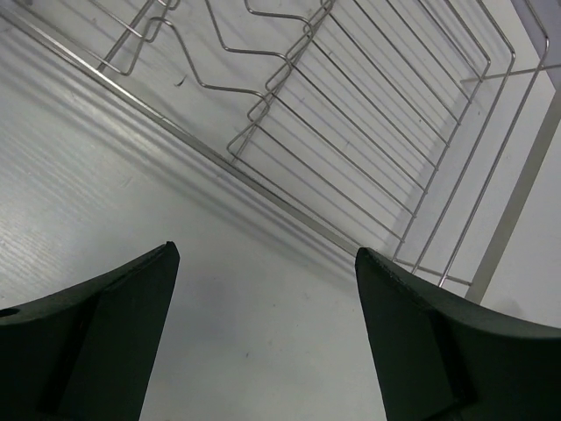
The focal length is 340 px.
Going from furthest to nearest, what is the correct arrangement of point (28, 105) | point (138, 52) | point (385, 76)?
1. point (385, 76)
2. point (138, 52)
3. point (28, 105)

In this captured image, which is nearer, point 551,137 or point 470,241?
point 551,137

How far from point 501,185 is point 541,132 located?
15.7 cm

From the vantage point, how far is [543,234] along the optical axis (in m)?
0.503

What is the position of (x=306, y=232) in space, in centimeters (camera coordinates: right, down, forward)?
(2.6, 1.9, 33.1)

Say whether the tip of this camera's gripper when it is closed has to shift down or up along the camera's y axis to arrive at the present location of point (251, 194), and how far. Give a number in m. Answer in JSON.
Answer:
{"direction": "up", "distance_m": 0.034}

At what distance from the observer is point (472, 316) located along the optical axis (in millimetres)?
77

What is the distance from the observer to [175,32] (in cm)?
26.7

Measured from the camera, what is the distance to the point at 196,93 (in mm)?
278

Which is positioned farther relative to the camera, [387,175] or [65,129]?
[387,175]

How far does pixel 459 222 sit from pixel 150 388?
383 mm

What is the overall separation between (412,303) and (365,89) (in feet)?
1.002

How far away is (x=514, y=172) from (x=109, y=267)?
0.503 meters

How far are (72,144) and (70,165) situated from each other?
1.5cm

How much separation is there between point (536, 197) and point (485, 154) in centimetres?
13.3

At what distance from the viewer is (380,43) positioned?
13.88 inches

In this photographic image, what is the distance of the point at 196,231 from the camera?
0.939 feet

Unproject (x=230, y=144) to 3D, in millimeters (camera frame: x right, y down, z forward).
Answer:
(-42, -58, 292)

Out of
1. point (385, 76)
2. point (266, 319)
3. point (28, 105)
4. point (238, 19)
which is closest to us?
point (28, 105)

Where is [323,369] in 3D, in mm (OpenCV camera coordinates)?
(46, 161, 351)

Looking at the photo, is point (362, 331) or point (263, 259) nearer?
point (263, 259)

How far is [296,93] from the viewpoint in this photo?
0.316m

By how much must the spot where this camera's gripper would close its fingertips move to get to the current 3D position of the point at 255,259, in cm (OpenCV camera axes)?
(-1.5, 2.4, 16.1)

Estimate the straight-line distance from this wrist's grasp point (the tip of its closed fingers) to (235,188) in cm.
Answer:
15.6

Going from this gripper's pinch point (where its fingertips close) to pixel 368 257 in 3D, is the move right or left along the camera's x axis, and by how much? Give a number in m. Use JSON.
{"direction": "right", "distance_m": 0.040}

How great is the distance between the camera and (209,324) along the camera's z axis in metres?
0.296

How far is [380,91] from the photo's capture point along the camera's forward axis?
35.7 centimetres
